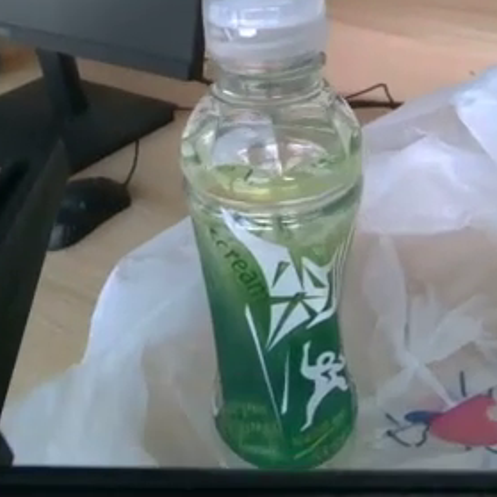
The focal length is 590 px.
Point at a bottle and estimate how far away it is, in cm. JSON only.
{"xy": [271, 212], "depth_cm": 18.3}
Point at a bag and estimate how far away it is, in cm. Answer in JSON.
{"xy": [471, 300], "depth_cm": 34.0}
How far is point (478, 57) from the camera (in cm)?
54.6
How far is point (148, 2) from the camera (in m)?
0.435
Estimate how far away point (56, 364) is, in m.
0.352
